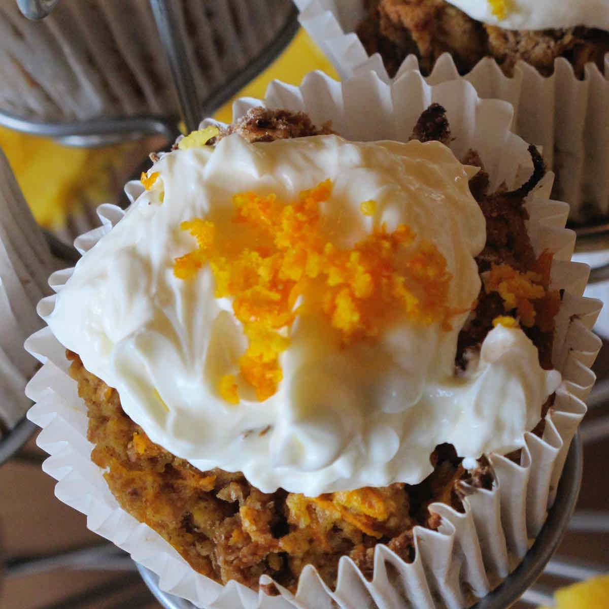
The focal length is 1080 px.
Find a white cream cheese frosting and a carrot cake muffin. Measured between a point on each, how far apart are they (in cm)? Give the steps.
White cream cheese frosting: pixel (319, 372), depth ≈ 13.2 cm
Carrot cake muffin: pixel (308, 342), depth ≈ 13.4 cm
Gap in the image plane ≈ 0.4 cm
Depth gap = 13.4 − 13.2 = 0.2 cm
Distance = √(gap in the image plane² + depth gap²) = √(0.4² + 0.2²) = 0.4 cm
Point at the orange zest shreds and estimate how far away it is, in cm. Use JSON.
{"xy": [317, 270], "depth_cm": 13.5}
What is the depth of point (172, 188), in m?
0.146
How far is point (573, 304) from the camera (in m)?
0.158
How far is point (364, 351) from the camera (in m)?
0.136
